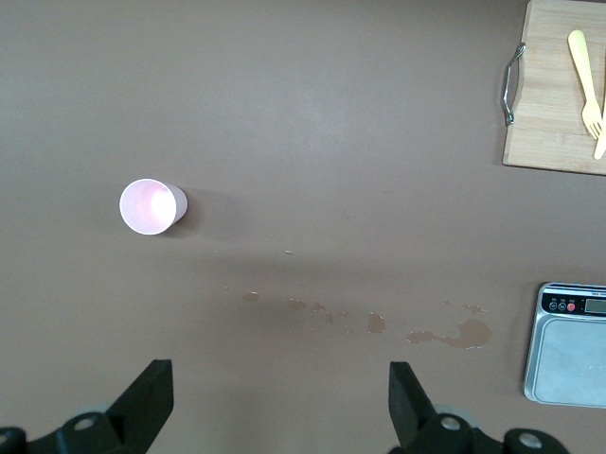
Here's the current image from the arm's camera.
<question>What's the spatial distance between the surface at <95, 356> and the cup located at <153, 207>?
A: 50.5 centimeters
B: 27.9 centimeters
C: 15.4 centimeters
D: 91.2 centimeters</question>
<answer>B</answer>
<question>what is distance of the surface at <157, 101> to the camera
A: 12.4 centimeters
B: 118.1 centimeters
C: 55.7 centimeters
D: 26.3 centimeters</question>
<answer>C</answer>
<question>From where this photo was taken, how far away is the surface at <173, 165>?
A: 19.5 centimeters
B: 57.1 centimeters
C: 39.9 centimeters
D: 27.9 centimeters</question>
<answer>B</answer>
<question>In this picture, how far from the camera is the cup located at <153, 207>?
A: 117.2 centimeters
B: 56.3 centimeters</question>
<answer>B</answer>
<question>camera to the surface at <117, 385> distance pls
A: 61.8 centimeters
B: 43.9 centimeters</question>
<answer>A</answer>
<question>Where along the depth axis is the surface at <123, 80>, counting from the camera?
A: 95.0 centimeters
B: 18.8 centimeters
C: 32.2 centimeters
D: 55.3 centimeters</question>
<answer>D</answer>
